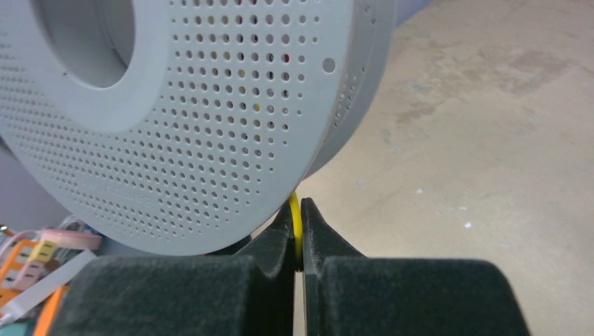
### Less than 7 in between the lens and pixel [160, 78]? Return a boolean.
True

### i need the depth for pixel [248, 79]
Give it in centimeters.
9.0 cm.

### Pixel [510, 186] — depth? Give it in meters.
0.311 m.

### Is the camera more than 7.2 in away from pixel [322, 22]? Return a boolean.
False

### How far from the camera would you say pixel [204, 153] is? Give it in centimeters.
10.5 cm.

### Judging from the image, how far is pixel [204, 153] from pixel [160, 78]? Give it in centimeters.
2.9 cm.

